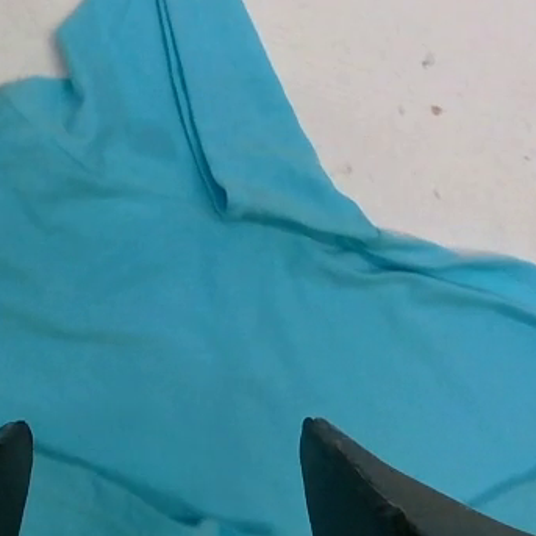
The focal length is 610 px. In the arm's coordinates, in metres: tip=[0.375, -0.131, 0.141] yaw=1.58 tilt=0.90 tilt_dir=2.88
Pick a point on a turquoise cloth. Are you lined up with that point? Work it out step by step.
Turquoise cloth: at (122, 261)
Spot straight below the gripper: (85, 389)
Error right in the picture ~ 0.016 m
Error up in the picture ~ 0.058 m
Picture right, in the arm's axes = (cos(yaw), sin(yaw)) = (cos(1.58), sin(1.58)) = (-0.009, 1.000)
Picture up, in the arm's axes = (-sin(yaw), cos(yaw)) = (-1.000, -0.009)
Move = error right * picture right + error up * picture up = 0.016 * (-0.009, 1.000) + 0.058 * (-1.000, -0.009) = (-0.058, 0.015) m
Goal = tip + move = (0.375, -0.131) + (-0.058, 0.015) = (0.317, -0.116) m
Distance to move = sqrt((-0.058)**2 + 0.015**2) = 0.060 m
Lined up (within 0.02 m)? 0.060 >= 0.02, so no
